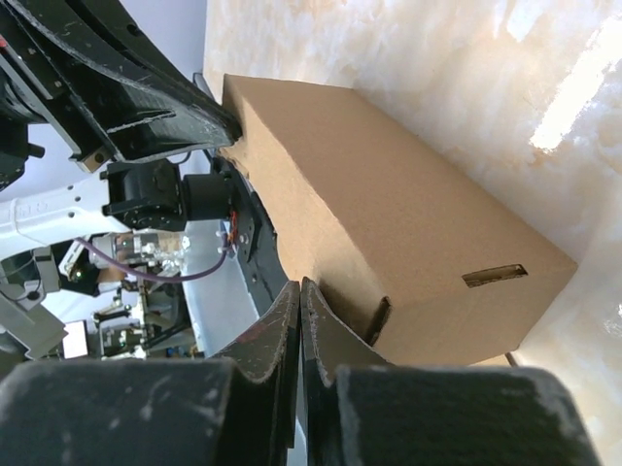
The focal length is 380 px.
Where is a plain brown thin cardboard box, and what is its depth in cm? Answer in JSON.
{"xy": [376, 218], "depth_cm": 13.4}
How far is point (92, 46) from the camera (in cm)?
19.3
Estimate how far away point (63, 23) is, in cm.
18.8
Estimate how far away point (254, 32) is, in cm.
41.5
